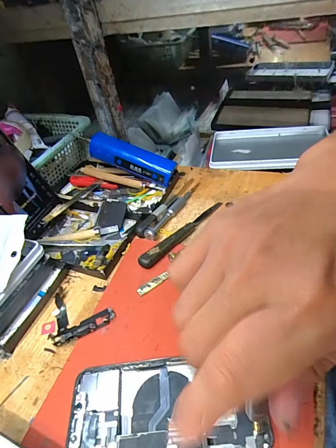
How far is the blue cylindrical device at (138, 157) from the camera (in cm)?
44.8
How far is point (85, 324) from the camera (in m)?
0.294
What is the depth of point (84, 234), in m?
0.379
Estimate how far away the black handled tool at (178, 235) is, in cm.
36.8
